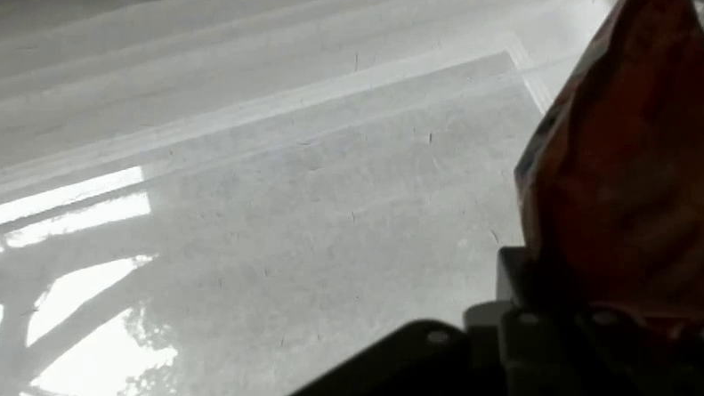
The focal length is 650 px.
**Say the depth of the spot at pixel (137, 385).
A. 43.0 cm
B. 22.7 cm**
A

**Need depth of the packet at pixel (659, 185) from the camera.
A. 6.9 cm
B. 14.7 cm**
B

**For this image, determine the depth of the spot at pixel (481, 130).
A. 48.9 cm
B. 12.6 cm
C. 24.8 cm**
A

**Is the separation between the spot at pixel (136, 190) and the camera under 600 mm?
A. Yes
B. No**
A

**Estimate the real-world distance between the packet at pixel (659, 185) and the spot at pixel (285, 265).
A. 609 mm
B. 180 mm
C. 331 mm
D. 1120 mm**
C

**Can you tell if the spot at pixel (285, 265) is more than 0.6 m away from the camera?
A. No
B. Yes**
A

